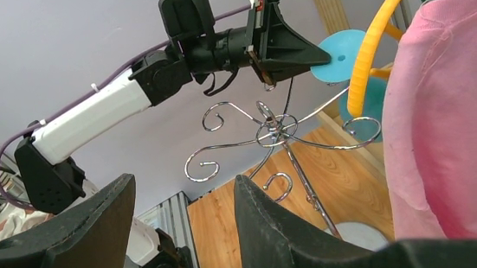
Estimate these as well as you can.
Query: Operator check: the pink garment at <430, 104> left or right of TCP?
Result: right
Query: What is the projected distance from the fingertips to the pink garment at <430, 104> along the approach direction? No need to be exact.
Result: 9 cm
